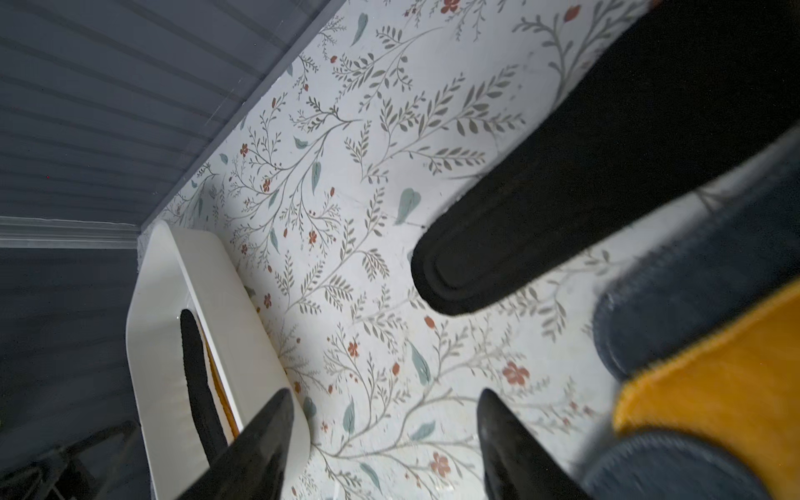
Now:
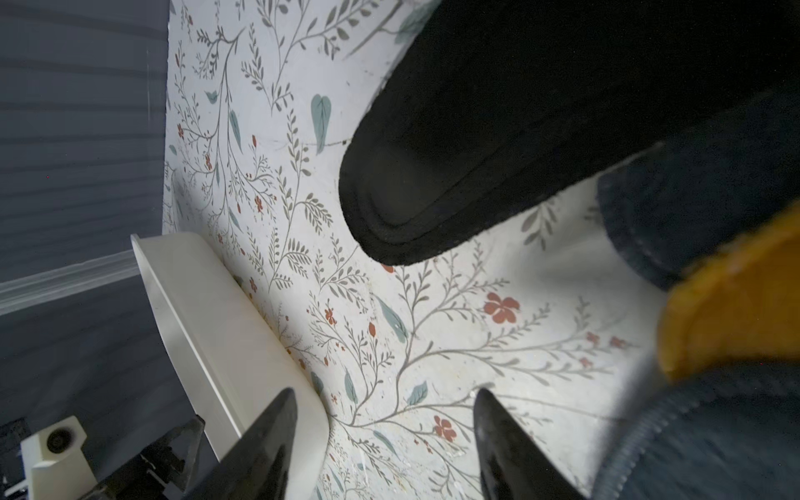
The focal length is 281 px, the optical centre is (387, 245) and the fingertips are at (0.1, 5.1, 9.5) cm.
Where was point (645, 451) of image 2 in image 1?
[598, 483]
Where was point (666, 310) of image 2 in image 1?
[620, 394]
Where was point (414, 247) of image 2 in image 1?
[463, 305]
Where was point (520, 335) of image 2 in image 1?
[525, 395]
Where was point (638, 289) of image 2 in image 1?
[606, 379]
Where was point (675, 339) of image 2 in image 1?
[624, 412]
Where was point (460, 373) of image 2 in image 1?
[469, 417]
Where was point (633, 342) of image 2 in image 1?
[598, 412]
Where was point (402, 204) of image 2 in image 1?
[460, 272]
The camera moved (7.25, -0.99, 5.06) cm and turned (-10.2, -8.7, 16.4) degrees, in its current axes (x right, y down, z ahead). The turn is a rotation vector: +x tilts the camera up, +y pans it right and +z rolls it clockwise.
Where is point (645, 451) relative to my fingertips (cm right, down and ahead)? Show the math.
Same point in image 1: (598, 483)
Lens distortion: small, but non-square pixels can throw off triangulation
Depth ≈ 8.7 cm
Right of the camera ≈ 8.0 cm
Down from the camera ≈ 6.0 cm
Offset = (right, down, depth) − fingertips = (8.0, 6.0, 8.7) − (0.1, 5.1, 9.5) = (7.9, 0.9, -0.8) cm
Between the fingers? no
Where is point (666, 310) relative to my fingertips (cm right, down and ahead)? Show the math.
Same point in image 1: (620, 394)
Lens distortion: small
With the camera's turn undone = (620, 394) rotated by (10.2, 8.7, -16.4) degrees = (716, 271)
Disparity in x = 716 − 666 = 50 px
Pixels from centre = 716 − 387 = 329 px
Depth = (focal length × move right − pixels from centre × move ahead) ÷ disparity = (281 × 7.25 − 329 × 5.06) ÷ 50 = (2037.25 − 1664.74) ÷ 50 = 372.51 ÷ 50 = 7.5 cm
Right of the camera ≈ 7.5 cm
Down from the camera ≈ 1.6 cm
Offset = (right, down, depth) − fingertips = (7.5, 1.6, 7.5) − (0.1, 5.1, 9.5) = (7.4, -3.5, -2.0) cm
Between the fingers? no
